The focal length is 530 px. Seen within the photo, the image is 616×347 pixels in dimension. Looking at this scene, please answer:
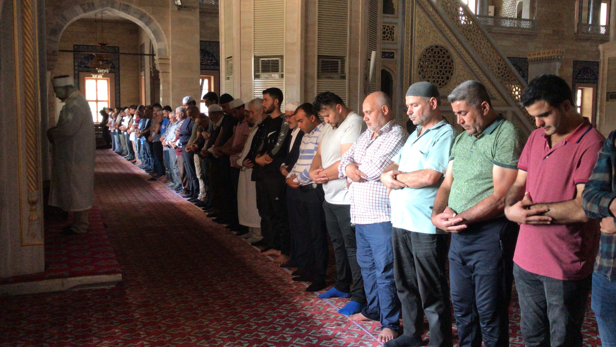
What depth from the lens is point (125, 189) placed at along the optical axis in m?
9.59

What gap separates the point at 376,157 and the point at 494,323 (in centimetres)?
110

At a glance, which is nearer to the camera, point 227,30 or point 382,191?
point 382,191

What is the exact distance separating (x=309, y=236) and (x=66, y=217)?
130 inches

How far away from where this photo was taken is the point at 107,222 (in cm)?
661

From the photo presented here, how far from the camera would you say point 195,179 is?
8297 millimetres

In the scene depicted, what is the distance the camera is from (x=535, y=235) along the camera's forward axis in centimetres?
211

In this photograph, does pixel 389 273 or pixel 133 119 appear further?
pixel 133 119

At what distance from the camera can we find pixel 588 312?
3553 millimetres

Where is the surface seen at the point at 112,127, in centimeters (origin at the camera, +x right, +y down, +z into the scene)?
(-646, -153, 1736)

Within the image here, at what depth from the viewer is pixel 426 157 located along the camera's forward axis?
2746 millimetres

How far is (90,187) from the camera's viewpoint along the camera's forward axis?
17.0ft

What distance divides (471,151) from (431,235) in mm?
502

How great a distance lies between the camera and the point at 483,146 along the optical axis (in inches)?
94.5

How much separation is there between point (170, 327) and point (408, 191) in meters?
1.72

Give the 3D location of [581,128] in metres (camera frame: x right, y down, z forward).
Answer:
(1.05, -0.17, 2.02)

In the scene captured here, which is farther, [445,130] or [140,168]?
[140,168]

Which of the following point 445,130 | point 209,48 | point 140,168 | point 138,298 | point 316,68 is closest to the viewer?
point 445,130

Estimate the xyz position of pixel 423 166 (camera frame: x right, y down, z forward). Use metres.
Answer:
(0.60, -0.04, 2.74)

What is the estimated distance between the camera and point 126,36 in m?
20.6

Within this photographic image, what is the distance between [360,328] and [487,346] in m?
0.95

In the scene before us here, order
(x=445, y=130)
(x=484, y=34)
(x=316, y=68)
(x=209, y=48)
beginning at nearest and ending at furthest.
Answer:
(x=445, y=130)
(x=316, y=68)
(x=484, y=34)
(x=209, y=48)

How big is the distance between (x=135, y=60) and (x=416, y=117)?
19.9 m
